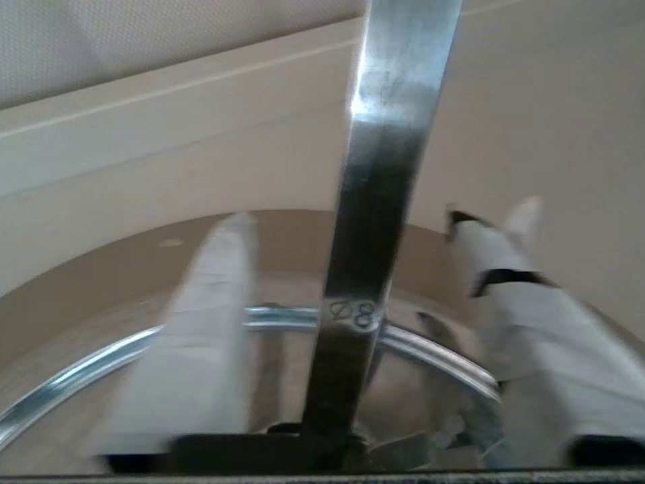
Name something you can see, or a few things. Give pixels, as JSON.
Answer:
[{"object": "upright steel strip", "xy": [385, 169]}]

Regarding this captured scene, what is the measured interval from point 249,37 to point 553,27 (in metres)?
0.147

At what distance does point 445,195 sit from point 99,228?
13.9 centimetres

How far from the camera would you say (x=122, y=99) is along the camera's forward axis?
0.173 meters

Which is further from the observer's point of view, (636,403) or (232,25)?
(232,25)

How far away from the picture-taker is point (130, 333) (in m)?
0.136

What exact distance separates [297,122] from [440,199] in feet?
0.238

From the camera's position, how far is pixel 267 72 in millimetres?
184

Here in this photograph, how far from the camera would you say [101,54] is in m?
0.177

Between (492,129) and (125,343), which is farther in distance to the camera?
(492,129)

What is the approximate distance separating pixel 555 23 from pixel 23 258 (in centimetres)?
25.8

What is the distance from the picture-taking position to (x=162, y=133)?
18.6 centimetres

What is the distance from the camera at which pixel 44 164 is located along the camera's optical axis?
0.585 ft

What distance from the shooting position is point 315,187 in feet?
0.586

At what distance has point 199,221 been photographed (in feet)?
0.543

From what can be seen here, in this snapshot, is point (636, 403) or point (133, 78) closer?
point (636, 403)

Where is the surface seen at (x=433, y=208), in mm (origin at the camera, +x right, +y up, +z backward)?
(44, 13, -173)

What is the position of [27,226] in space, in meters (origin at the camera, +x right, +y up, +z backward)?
(-0.119, 0.006, -0.172)
